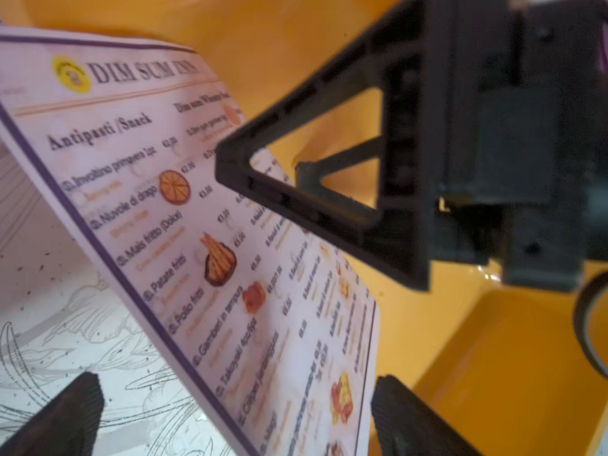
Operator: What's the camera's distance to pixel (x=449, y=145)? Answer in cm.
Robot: 7.4
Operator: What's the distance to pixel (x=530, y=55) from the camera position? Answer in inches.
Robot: 3.2
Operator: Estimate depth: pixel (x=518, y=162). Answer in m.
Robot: 0.082
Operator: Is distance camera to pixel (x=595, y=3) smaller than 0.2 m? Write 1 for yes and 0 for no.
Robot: 1
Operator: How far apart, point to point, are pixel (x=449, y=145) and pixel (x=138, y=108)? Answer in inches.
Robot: 4.1
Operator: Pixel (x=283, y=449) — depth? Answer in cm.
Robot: 9.8
